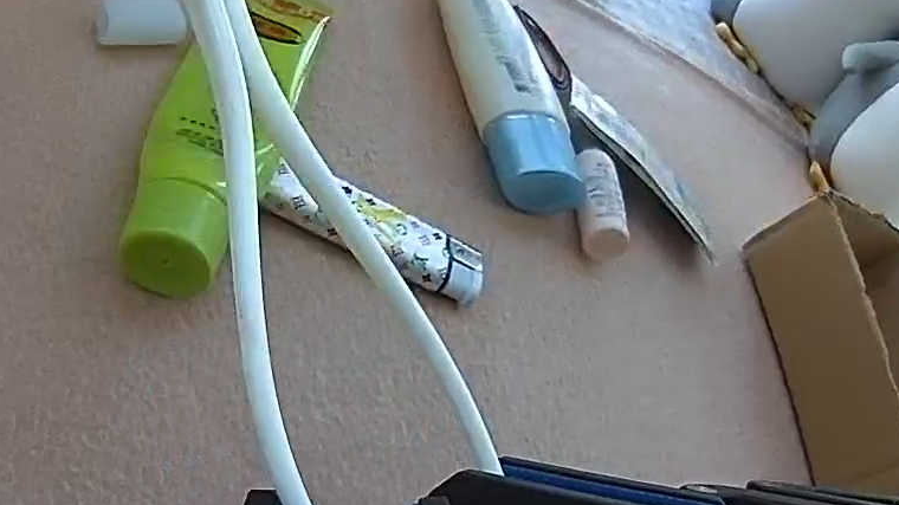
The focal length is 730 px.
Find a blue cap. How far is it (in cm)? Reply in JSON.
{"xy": [534, 163], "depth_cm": 26.7}
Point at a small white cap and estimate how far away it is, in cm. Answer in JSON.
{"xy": [125, 14], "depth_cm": 22.2}
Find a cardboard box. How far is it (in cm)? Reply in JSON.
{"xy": [881, 409], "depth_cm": 28.7}
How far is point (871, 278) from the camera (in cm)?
42.8
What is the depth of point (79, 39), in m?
0.223
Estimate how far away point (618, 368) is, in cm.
27.8
